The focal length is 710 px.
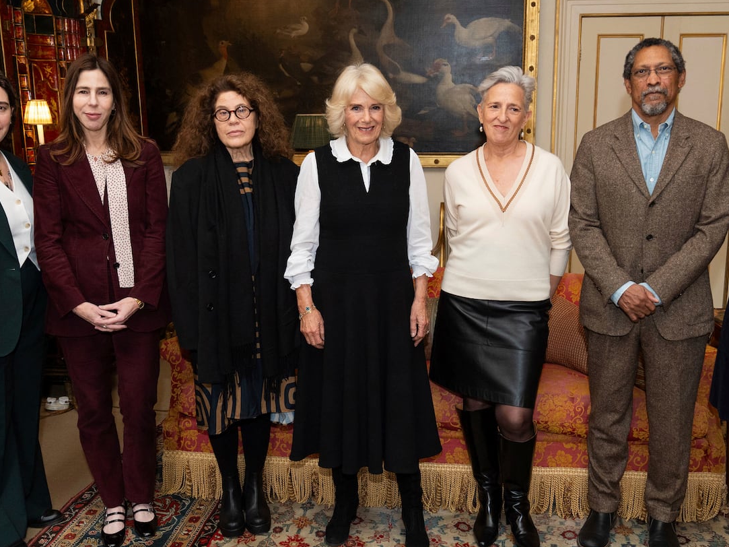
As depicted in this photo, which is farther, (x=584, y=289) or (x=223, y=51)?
(x=223, y=51)

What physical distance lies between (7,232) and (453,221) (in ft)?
5.35

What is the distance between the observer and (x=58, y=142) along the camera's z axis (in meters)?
2.59

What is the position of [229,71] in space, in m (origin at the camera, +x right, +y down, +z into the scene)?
(-1.11, -1.66, 5.87)

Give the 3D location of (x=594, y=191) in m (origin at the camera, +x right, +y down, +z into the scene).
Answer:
(0.83, -0.29, 2.53)

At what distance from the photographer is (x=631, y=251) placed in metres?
2.44

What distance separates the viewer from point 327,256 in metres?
2.50

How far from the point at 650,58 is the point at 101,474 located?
2.56m

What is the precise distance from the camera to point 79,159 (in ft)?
8.46

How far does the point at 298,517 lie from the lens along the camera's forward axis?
299cm

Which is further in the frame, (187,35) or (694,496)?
(187,35)

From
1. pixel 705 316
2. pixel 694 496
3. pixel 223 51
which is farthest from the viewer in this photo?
pixel 223 51

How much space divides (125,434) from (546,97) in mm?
4333

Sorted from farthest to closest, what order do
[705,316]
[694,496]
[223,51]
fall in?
[223,51] → [694,496] → [705,316]

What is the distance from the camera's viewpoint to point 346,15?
568 centimetres

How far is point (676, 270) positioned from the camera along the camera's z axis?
2353 millimetres

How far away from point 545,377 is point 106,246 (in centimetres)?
187

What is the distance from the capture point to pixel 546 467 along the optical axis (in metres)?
2.95

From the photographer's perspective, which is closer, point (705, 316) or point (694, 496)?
point (705, 316)

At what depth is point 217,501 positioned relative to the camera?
3159 mm

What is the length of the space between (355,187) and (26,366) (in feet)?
4.96

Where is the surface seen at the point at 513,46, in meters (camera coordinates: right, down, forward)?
(1.18, -1.80, 5.60)

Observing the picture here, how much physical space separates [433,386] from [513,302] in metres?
0.81
